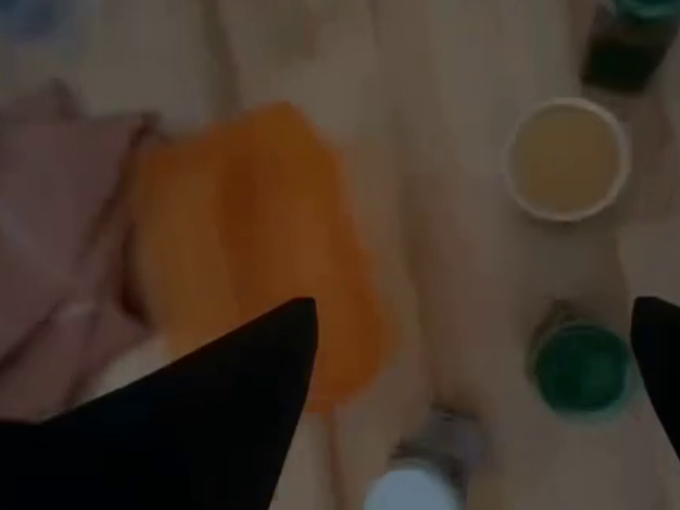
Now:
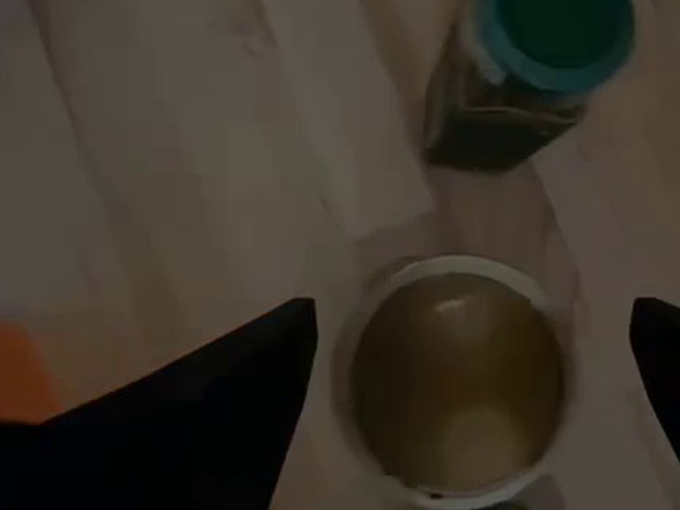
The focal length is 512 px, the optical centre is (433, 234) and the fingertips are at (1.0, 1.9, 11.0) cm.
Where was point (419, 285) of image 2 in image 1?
[549, 106]
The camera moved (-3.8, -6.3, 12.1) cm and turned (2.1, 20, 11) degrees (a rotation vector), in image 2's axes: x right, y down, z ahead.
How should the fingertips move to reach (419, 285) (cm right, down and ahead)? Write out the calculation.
Same point in image 1: (549, 106)
Lens distortion: small
Corrected for the turn = (549, 106) rotated by (-2.1, -20, -11) degrees = (345, 125)
Shift in y = 125 - 285 = -160 px
Pixels from centre = 125 - 234 = -109 px
Depth = (focal length * move down - pixels from centre * move ahead) / shift = (512 * (-6.3) - (-109) * 12.1) / (-160) = (-3225.6 - (-1318.9)) / (-160) = -1906.7 / (-160) = 11.9 cm
Right of the camera = (x - centre x) * depth / focal length = (419 - 433) * 11.9 / 512 = -0.3 cm
Down from the camera = (y - centre y) * depth / focal length = (285 - 234) * 11.9 / 512 = 1.2 cm
From the fingertips = (right, down, depth) - fingertips = (-0.3, 1.2, 11.9) - (1.0, 1.9, 11.0) = (-1.3, -0.7, 0.9) cm
Would the fingertips close on that exact spot? maybe
